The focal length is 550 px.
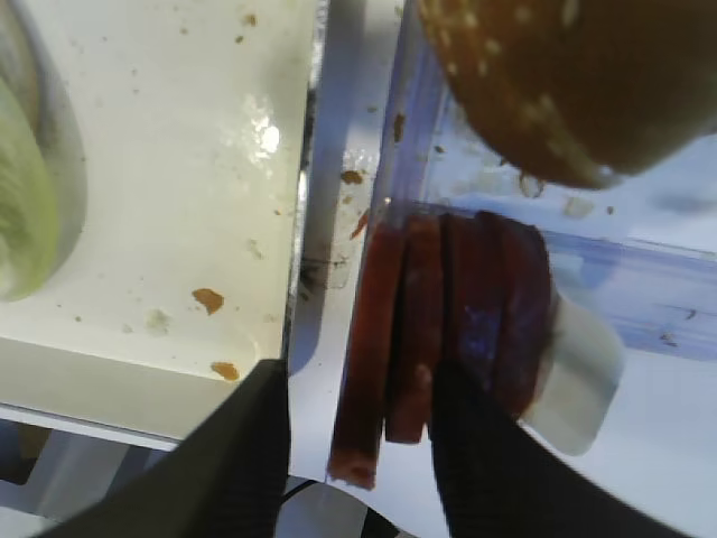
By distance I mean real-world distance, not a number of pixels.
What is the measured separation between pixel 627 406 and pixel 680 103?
0.166 meters

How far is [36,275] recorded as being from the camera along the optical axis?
0.185 meters

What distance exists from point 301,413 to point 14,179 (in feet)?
0.426

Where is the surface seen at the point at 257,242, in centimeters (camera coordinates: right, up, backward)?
(-3.5, 0.3, -18.4)

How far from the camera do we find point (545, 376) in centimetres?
13.4

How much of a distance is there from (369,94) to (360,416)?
3.59 inches

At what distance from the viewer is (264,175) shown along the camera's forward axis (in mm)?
172

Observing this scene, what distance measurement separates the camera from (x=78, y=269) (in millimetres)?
197

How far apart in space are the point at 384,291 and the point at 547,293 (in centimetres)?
3.9

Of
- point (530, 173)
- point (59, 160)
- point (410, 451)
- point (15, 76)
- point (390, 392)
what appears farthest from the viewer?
point (410, 451)

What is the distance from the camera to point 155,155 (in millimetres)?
173

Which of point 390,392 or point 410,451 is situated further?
point 410,451

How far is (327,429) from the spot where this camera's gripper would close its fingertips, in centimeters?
11.2

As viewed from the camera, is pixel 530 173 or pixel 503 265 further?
pixel 503 265

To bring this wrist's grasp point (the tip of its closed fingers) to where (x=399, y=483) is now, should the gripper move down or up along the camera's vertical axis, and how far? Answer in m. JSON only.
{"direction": "down", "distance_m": 0.065}

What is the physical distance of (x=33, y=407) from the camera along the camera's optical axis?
0.650 feet

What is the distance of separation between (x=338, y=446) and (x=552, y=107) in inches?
3.28

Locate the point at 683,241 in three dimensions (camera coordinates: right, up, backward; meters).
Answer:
(0.099, 0.003, -0.169)

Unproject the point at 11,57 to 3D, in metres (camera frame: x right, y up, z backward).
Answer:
(-0.097, 0.054, -0.153)

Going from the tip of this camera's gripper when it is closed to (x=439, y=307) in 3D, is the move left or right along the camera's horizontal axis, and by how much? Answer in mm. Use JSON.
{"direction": "right", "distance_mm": 18}

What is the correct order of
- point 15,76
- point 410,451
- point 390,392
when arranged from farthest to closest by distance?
point 410,451
point 15,76
point 390,392

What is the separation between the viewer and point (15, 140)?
15.6 centimetres

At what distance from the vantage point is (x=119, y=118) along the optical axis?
169mm

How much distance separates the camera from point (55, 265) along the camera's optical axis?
0.195 meters

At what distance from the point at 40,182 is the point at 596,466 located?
0.220 m

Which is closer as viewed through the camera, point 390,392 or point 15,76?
point 390,392

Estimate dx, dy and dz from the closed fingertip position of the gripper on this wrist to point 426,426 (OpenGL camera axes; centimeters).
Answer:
(1.6, -1.0, -1.6)
